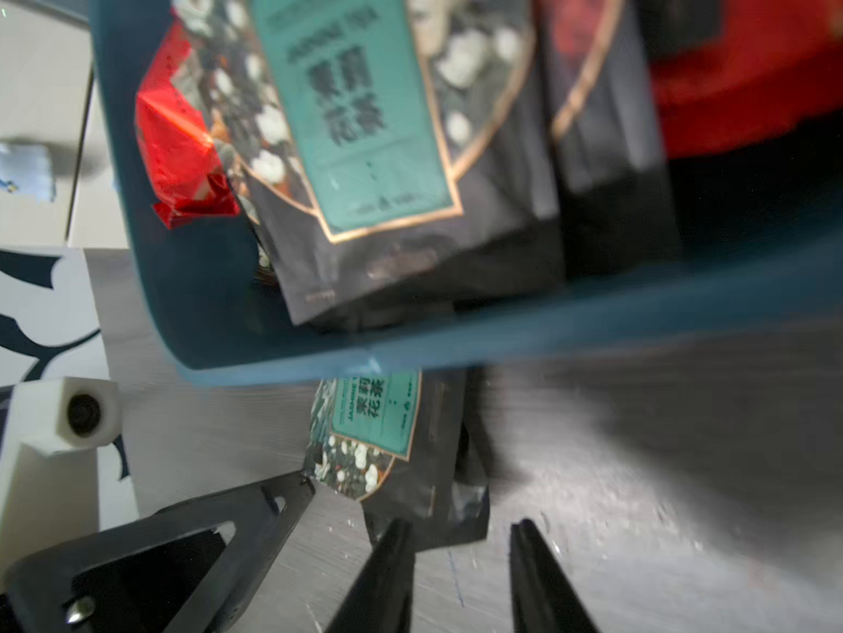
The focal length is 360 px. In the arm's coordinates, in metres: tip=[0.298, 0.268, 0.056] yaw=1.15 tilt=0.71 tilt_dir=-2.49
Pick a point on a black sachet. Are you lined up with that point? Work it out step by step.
Black sachet: pixel (445, 507)
Going straight down, the gripper lands at: (544, 467)
Error right in the image ≈ -0.027 m
Error up in the image ≈ -0.014 m
Image right, in the arm's axes = (cos(yaw), sin(yaw)) = (cos(1.15), sin(1.15)) = (0.408, 0.913)
Image up, in the arm's axes = (-sin(yaw), cos(yaw)) = (-0.913, 0.408)
Move = error right · image right + error up · image up = -0.027 · (0.408, 0.913) + (-0.014) · (-0.913, 0.408) = (0.002, -0.030) m
New position = tip + move = (0.298, 0.268) + (0.002, -0.030) = (0.300, 0.238) m
Distance to move = √(0.002² + (-0.030)²) = 0.030 m
Lined up (within 0.02 m)? 0.030 ≥ 0.02, so no
